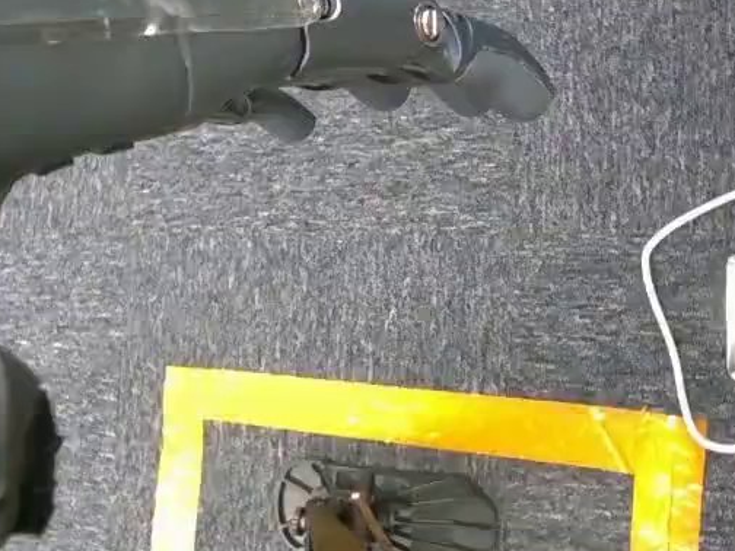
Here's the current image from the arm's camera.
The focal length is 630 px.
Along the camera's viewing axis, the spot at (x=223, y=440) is 69.8 cm out.
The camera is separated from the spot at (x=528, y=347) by 57.9 cm.
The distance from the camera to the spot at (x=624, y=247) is 54.8 cm.
